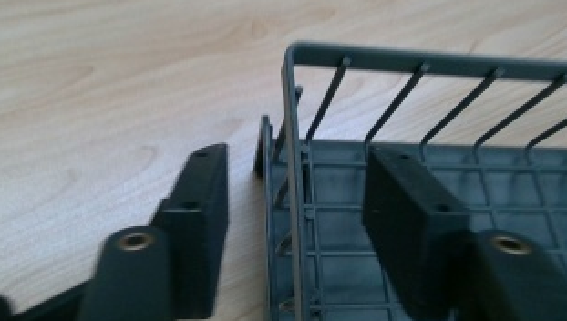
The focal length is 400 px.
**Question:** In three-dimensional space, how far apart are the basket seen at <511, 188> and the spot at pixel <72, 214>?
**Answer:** 0.234 meters

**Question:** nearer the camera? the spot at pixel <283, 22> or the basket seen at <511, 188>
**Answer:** Closer: the basket seen at <511, 188>

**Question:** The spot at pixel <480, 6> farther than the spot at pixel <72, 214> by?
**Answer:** About 0.116 meters further away.

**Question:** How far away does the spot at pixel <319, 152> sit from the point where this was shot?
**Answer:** About 0.219 meters.

